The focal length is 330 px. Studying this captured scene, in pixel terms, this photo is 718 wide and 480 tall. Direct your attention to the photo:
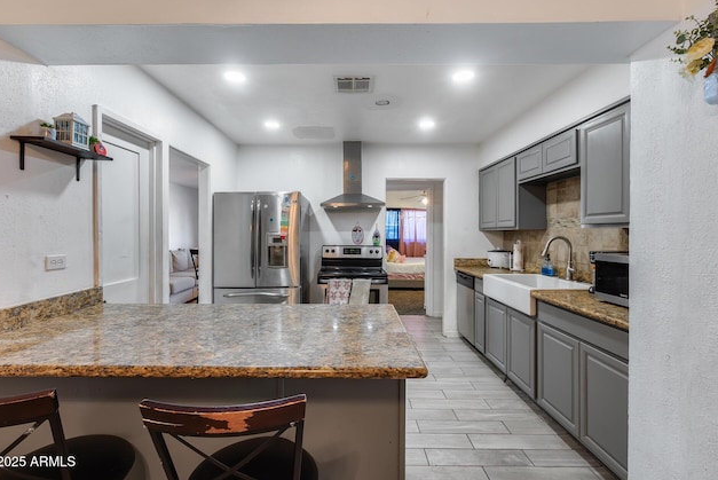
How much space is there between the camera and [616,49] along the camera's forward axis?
1450mm

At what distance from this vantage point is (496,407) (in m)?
2.52

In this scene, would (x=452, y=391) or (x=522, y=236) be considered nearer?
(x=452, y=391)

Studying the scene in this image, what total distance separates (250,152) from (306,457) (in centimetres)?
408

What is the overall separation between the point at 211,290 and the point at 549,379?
127 inches

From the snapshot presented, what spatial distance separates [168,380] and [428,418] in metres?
1.83

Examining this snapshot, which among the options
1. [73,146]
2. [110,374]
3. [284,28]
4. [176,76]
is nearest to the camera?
[110,374]

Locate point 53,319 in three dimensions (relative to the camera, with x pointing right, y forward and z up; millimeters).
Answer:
(-1467, 1589, -379)

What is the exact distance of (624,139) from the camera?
195cm

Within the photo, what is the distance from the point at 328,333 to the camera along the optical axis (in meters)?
1.36

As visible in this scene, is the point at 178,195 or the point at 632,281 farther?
the point at 178,195

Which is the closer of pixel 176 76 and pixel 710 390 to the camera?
pixel 710 390

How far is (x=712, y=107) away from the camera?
3.72 feet

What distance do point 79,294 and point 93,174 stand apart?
68 centimetres

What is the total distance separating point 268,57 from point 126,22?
0.56m

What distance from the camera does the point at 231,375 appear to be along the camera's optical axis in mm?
1004

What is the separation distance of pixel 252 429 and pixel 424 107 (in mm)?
2990

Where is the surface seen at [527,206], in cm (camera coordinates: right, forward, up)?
(171, 332, 34)

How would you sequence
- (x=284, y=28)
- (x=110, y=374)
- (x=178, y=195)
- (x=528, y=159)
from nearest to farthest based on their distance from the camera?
(x=110, y=374)
(x=284, y=28)
(x=528, y=159)
(x=178, y=195)

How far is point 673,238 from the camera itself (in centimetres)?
128

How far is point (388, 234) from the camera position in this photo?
32.3 feet

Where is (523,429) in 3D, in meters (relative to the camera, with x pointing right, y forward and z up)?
(1.12, 2.24, -1.29)

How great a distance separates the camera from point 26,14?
1.33 metres
